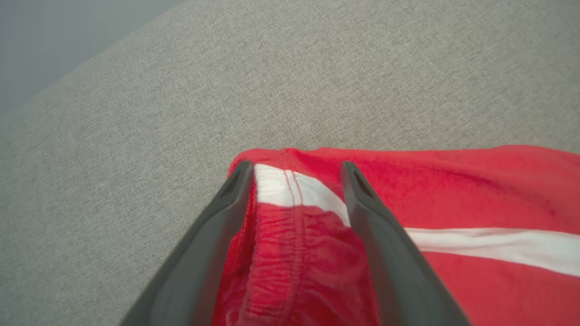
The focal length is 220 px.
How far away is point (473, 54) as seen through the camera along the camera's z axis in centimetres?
15.5

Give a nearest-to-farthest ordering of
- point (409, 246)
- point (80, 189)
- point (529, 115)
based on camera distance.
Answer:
point (409, 246), point (529, 115), point (80, 189)

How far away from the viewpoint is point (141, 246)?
15.5 cm

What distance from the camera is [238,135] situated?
16.3cm

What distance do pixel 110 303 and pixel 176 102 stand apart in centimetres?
15.5

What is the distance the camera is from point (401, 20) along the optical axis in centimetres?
16.8

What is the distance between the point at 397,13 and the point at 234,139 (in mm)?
160

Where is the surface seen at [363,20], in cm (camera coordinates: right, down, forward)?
(5.8, -10.8, 17.2)

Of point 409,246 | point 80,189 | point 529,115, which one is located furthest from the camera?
point 80,189

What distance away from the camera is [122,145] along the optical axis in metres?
0.175

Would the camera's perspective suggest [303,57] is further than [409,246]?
Yes

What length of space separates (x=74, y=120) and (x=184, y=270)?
8.58 inches

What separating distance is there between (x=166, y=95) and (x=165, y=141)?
40mm

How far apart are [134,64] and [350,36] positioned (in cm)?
19.0

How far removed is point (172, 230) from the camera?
155 millimetres

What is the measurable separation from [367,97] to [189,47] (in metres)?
0.157

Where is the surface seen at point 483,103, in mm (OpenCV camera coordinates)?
(134, -38, 148)

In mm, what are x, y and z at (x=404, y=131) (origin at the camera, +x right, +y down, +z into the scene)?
(78, -18, 150)

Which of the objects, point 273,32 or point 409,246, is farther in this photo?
point 273,32

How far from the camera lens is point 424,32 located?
16.3 centimetres

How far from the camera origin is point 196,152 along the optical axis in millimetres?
165

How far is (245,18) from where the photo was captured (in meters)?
0.191
